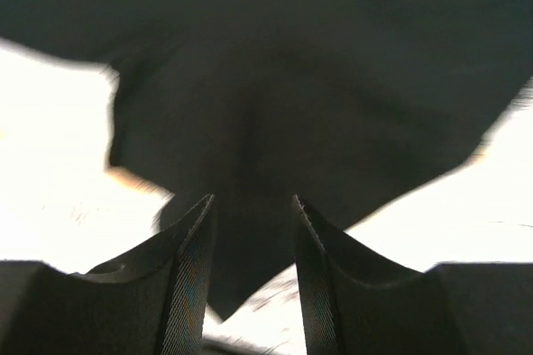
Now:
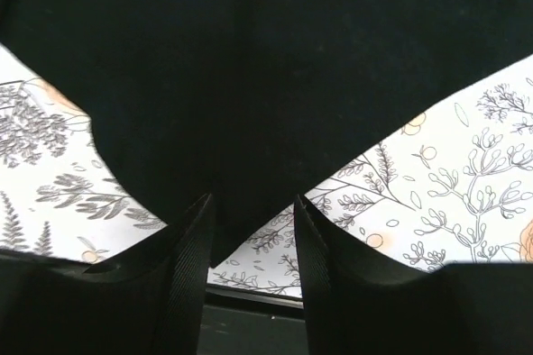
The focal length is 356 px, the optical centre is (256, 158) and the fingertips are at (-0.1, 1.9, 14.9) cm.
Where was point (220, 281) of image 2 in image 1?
[223, 337]
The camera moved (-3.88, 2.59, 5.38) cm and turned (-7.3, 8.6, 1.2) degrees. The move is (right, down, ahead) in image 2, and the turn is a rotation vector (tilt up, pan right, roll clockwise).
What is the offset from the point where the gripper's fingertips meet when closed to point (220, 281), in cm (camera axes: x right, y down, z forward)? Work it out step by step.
In image 1: (223, 337)
Lens distortion: small
Corrected for the turn = (223, 337) rotated by (7.3, -8.6, -1.2) degrees = (174, 288)
Shift in x = 174 - 220 = -46 px
Pixels from centre = 174 - 256 = -82 px
Depth = (focal length * move right - pixels from centre * move ahead) / shift = (356 * (-3.88) - (-82) * 5.38) / (-46) = (-1381.28 - (-441.16)) / (-46) = -940.12 / (-46) = 20.4 cm
Right of the camera = (x - centre x) * depth / focal length = (220 - 256) * 20.4 / 356 = -2.1 cm
Down from the camera = (y - centre y) * depth / focal length = (281 - 158) * 20.4 / 356 = 7.0 cm
From the fingertips = (right, down, depth) - fingertips = (-2.1, 7.0, 20.4) - (-0.1, 1.9, 14.9) = (-2.0, 5.1, 5.5) cm
If I closed now, would that point be between the fingertips? no
